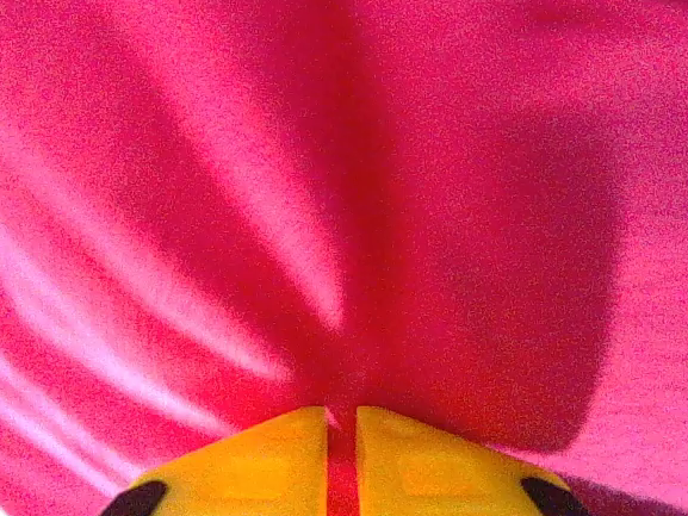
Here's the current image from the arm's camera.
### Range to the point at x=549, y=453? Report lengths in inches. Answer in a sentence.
The range from the camera to the point at x=549, y=453 is 3.4 inches.

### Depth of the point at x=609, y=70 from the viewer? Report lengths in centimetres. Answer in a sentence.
The point at x=609, y=70 has a depth from the camera of 5.8 centimetres.

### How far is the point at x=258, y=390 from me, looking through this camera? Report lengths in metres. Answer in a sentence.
The point at x=258, y=390 lies at roughly 0.102 metres from the camera.

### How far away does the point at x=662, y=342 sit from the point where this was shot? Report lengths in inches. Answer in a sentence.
The point at x=662, y=342 has a depth from the camera of 2.8 inches.

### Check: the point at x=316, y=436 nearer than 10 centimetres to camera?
yep

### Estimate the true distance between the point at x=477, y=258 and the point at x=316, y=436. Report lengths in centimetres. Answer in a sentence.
The point at x=477, y=258 and the point at x=316, y=436 sit about 4.0 centimetres from each other.

